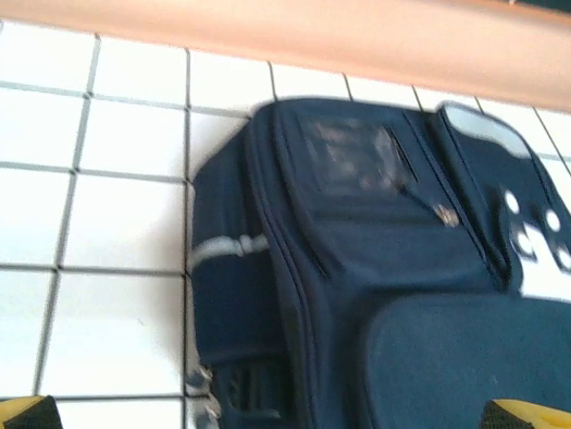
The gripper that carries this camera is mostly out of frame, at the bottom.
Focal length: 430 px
What is the depth value of the bag at pixel 397,274, in centimetres?
=> 27.8 cm
Lateral offset direction of the bag at pixel 397,274 relative to the TCP: left or right?
=> right
